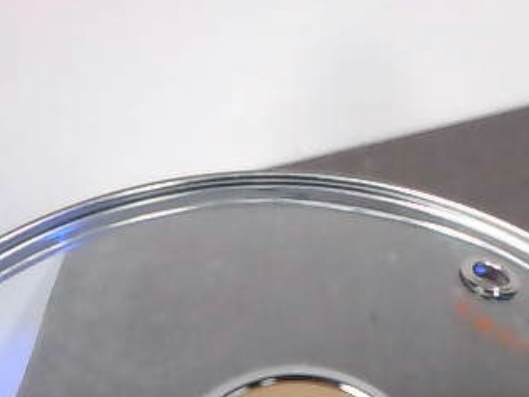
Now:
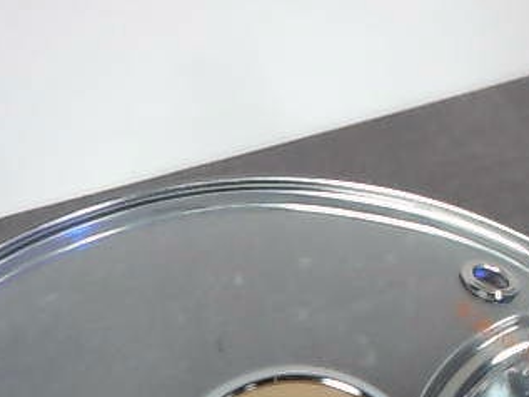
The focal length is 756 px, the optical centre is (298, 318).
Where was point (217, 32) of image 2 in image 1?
[387, 15]
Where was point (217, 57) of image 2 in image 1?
[385, 40]
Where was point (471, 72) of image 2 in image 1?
out of view
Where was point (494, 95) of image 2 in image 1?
out of view
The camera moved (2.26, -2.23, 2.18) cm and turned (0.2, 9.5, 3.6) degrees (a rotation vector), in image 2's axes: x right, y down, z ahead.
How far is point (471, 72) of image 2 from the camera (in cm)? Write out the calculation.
Match in image 1: out of view, so can't triangulate
Depth by eye ≈ 85.3 cm
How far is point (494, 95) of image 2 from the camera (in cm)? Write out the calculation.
Match in image 1: out of view, so can't triangulate
Depth by eye ≈ 88.9 cm
